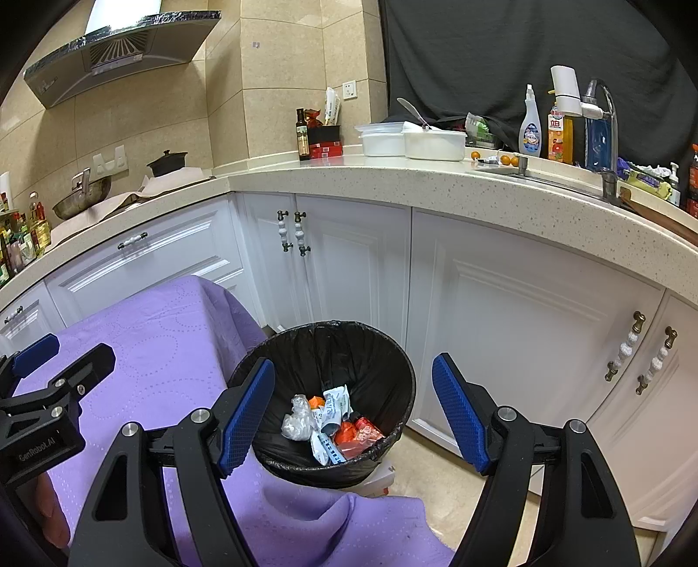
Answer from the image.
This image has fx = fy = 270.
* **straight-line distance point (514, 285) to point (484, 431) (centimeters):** 35
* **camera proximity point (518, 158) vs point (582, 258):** point (582, 258)
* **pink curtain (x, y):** pink curtain not visible
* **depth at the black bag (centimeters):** 48
